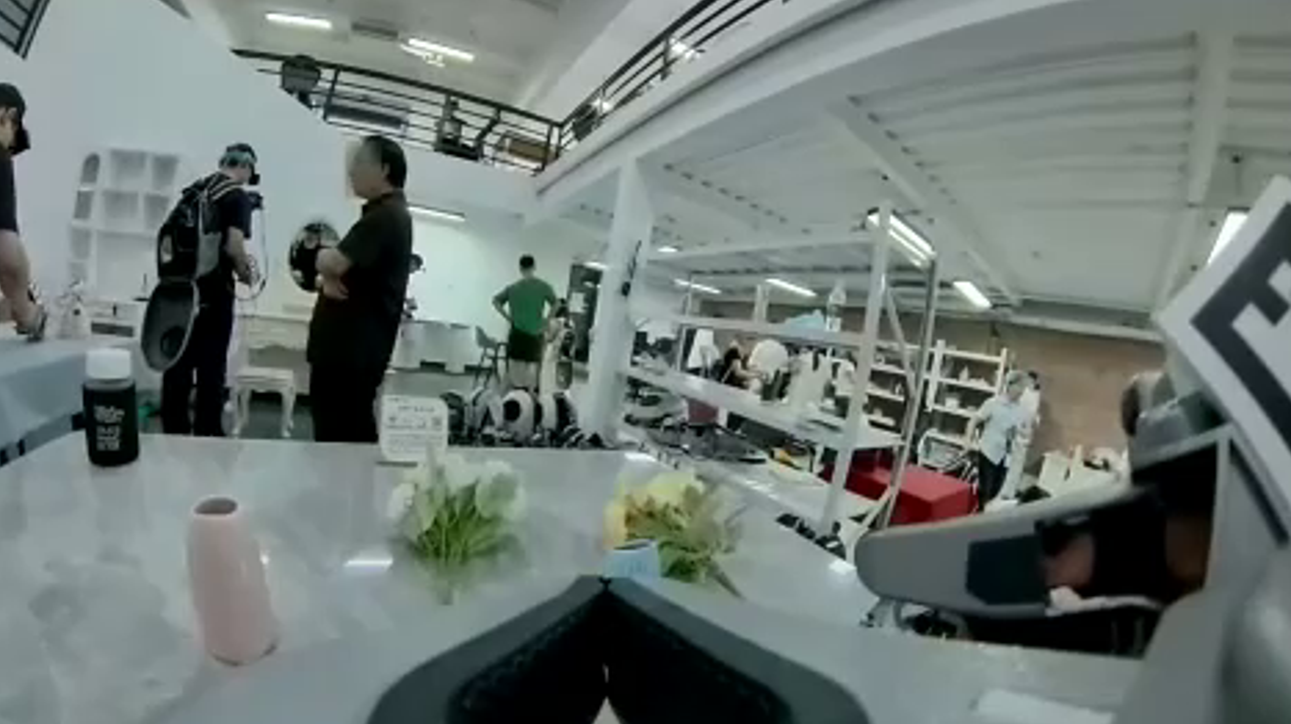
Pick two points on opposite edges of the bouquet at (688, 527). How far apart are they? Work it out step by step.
Physical span ~ 16.2 cm
Endpoints: (607, 508), (736, 539)
Span in pixels = sqrt((736 - 607)**2 + (539 - 508)**2) = 133 px
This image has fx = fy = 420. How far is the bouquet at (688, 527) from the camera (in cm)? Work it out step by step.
Depth = focal length * physical span / span in pixels = 420 * 16.2 / 133 = 51.2 cm
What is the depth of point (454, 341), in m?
5.30
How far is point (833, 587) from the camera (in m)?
0.48
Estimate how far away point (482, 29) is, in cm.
470.2
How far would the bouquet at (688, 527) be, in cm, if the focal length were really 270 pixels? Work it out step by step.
Depth = focal length * physical span / span in pixels = 270 * 16.2 / 133 = 32.9 cm
